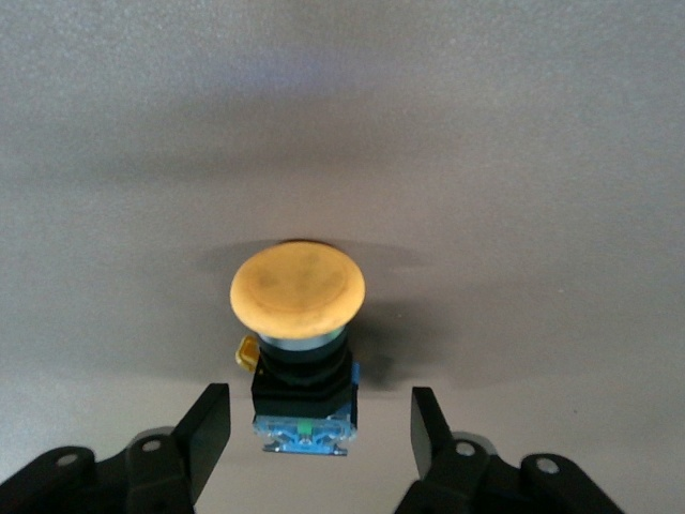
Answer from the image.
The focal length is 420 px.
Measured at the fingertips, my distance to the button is 7.3 centimeters.
